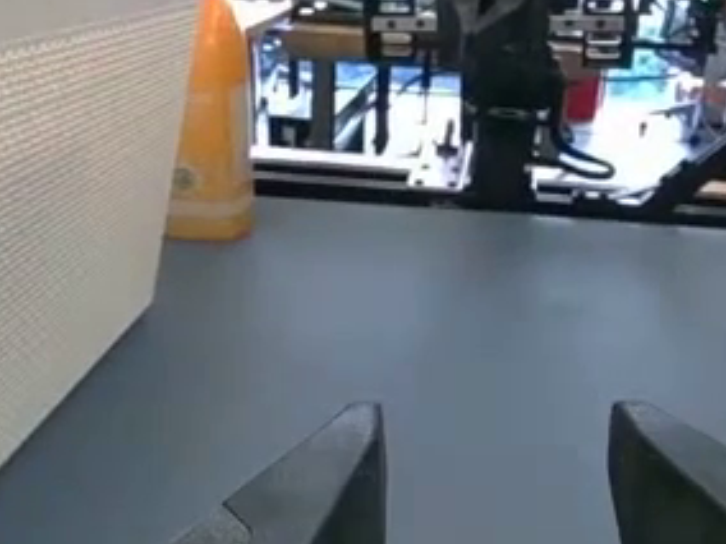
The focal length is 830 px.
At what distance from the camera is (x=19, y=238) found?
36.4cm

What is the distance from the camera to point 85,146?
400 millimetres

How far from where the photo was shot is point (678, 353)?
19.67 inches

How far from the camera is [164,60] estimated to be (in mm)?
460

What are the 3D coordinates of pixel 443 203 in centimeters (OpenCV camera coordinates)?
(7.5, -6.3, 75.8)

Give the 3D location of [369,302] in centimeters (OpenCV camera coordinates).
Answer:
(0.5, 2.1, 56.3)

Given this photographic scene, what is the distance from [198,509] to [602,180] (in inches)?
21.95

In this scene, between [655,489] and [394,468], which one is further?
[394,468]

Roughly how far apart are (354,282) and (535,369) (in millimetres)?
167

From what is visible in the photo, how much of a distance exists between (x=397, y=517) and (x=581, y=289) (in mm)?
293

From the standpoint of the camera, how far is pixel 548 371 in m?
0.476

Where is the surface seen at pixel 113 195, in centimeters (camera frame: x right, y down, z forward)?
(-13.0, -4.0, 44.6)

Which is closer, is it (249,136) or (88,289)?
(88,289)

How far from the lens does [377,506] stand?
93mm

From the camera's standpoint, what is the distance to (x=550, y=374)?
476 millimetres

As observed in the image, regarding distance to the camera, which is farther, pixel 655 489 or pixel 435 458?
pixel 435 458

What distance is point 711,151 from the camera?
0.739 metres

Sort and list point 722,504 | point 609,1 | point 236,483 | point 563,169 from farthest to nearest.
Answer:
point 563,169, point 609,1, point 236,483, point 722,504

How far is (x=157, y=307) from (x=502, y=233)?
30.1 centimetres

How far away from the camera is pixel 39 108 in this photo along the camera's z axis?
35.1cm

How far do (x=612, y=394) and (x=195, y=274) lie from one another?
30.3 centimetres

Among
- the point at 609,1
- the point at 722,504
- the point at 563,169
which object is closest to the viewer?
the point at 722,504

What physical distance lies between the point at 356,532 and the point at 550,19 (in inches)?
20.41
